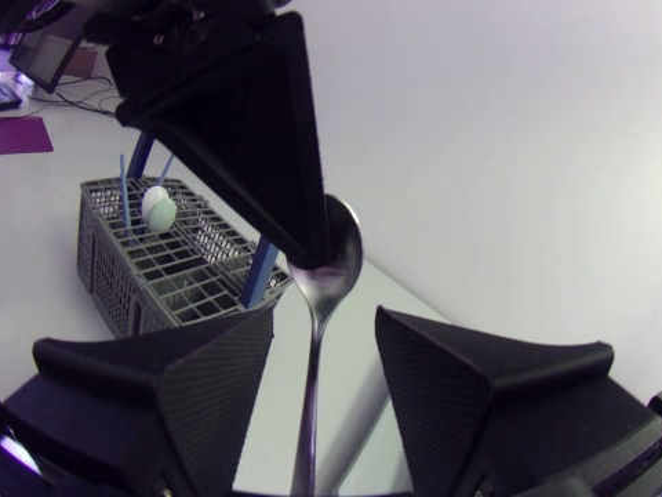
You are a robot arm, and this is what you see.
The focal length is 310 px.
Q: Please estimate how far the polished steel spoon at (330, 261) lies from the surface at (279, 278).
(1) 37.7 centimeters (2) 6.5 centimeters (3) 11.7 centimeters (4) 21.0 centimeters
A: 4
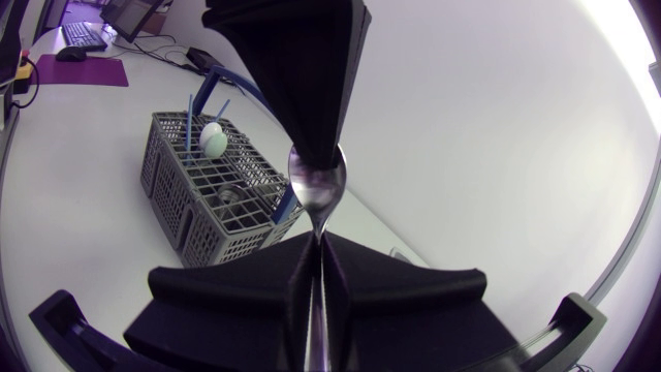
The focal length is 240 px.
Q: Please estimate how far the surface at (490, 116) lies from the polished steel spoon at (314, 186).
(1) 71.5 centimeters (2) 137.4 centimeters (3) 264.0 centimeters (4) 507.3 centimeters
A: 1
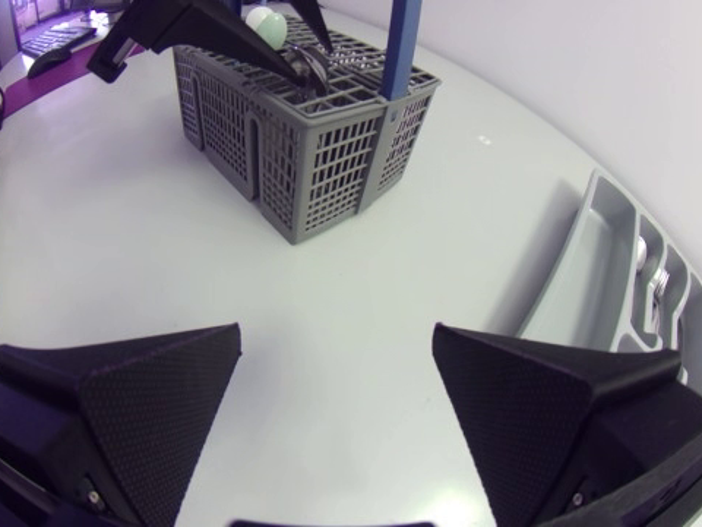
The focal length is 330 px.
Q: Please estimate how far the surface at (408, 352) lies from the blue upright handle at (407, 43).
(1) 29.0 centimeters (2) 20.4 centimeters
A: 2
